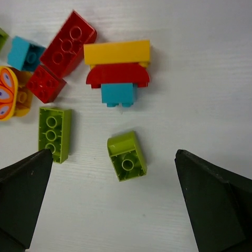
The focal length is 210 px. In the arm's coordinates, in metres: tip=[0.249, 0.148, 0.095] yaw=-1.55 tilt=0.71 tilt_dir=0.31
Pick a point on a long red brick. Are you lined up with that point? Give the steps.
Long red brick: pixel (68, 44)
Going straight down, the gripper lands at: (132, 129)
Offset right in the image: about -0.063 m
Offset up in the image: about 0.091 m
Image right, in the arm's axes = (cos(yaw), sin(yaw)) = (cos(-1.55), sin(-1.55)) = (0.021, -1.000)
Image up, in the arm's axes = (-sin(yaw), cos(yaw)) = (1.000, 0.021)
Move = offset right * image right + offset up * image up = -0.063 * (0.021, -1.000) + 0.091 * (1.000, 0.021) = (0.090, 0.065) m
Target = tip + move = (0.249, 0.148) + (0.090, 0.065) = (0.339, 0.213) m
Distance to move = sqrt(0.090^2 + 0.065^2) = 0.111 m
Lined up (within 0.02 m)? 0.111 >= 0.02, so no
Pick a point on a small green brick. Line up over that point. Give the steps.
Small green brick: pixel (127, 156)
Going straight down, the gripper lands at: (132, 129)
Offset right in the image: about -0.004 m
Offset up in the image: about -0.028 m
Image right, in the arm's axes = (cos(yaw), sin(yaw)) = (cos(-1.55), sin(-1.55)) = (0.021, -1.000)
Image up, in the arm's axes = (-sin(yaw), cos(yaw)) = (1.000, 0.021)
Move = offset right * image right + offset up * image up = -0.004 * (0.021, -1.000) + (-0.028) * (1.000, 0.021) = (-0.028, 0.003) m
Target = tip + move = (0.249, 0.148) + (-0.028, 0.003) = (0.221, 0.151) m
Distance to move = sqrt((-0.028)^2 + 0.003^2) = 0.028 m
Lined up to begin with (within 0.02 m)? 0.028 >= 0.02, so no
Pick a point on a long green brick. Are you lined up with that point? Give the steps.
Long green brick: pixel (54, 133)
Going straight down, the gripper lands at: (132, 129)
Offset right in the image: about -0.085 m
Offset up in the image: about -0.003 m
Image right, in the arm's axes = (cos(yaw), sin(yaw)) = (cos(-1.55), sin(-1.55)) = (0.021, -1.000)
Image up, in the arm's axes = (-sin(yaw), cos(yaw)) = (1.000, 0.021)
Move = offset right * image right + offset up * image up = -0.085 * (0.021, -1.000) + (-0.003) * (1.000, 0.021) = (-0.005, 0.085) m
Target = tip + move = (0.249, 0.148) + (-0.005, 0.085) = (0.244, 0.233) m
Distance to move = sqrt((-0.005)^2 + 0.085^2) = 0.085 m
Lined up (within 0.02 m)? 0.085 >= 0.02, so no
